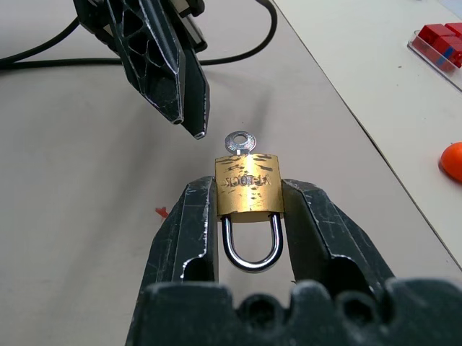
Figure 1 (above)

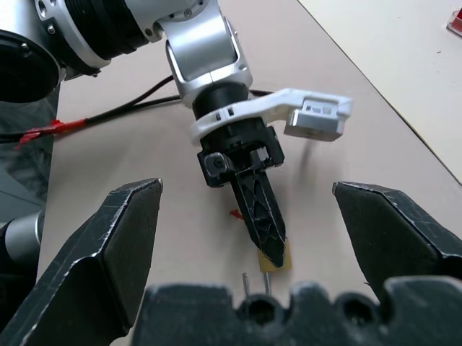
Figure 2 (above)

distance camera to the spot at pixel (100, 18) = 18.8 centimeters.
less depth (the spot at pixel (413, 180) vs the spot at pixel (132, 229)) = The spot at pixel (132, 229).
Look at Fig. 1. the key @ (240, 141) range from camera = 11.6 centimeters.
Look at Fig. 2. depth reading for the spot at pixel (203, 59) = 19.3 centimeters.
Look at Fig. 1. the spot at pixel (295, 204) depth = 8.8 centimeters.
